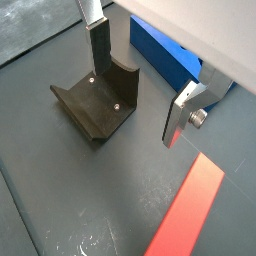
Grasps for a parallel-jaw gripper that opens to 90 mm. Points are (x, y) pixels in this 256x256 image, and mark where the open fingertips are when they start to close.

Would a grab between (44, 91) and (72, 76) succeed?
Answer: No

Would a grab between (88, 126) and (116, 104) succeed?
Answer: No

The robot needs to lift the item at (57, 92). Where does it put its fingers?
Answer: [[60, 127], [91, 106]]

